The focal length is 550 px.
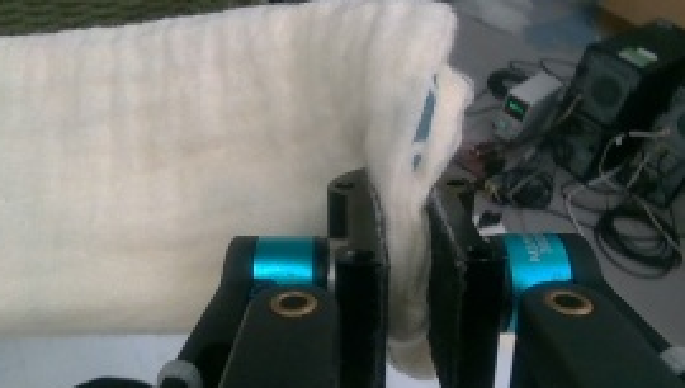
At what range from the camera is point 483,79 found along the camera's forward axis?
1.991 meters

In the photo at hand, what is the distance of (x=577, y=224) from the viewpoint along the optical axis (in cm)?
145.9

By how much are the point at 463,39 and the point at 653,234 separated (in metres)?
1.090

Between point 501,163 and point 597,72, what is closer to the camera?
point 597,72

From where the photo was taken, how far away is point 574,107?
1.532 m

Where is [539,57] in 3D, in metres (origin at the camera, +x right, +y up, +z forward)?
(0.779, 0.543, 2.188)

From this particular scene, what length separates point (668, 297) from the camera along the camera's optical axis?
52.43 inches

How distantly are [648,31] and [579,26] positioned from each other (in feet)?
3.163

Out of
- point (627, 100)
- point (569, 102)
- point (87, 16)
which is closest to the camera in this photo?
point (87, 16)

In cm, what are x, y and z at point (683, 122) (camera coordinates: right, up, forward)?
(88.2, 18.4, 142.2)

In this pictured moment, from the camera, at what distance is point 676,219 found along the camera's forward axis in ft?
5.081

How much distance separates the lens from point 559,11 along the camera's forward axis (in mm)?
2548

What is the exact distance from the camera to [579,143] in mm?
1557

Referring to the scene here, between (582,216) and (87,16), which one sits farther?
(582,216)

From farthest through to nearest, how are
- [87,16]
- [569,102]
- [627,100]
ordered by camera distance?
[569,102]
[627,100]
[87,16]

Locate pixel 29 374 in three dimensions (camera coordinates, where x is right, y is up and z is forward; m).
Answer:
(-0.174, -0.100, 0.303)

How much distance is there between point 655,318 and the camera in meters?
1.286

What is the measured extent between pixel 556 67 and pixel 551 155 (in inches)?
27.18

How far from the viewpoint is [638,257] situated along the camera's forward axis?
140.3cm

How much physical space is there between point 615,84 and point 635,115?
0.124 m

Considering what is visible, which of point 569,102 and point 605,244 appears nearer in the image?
point 605,244

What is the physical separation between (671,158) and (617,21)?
120.4cm

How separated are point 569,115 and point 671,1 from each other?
3.339 ft
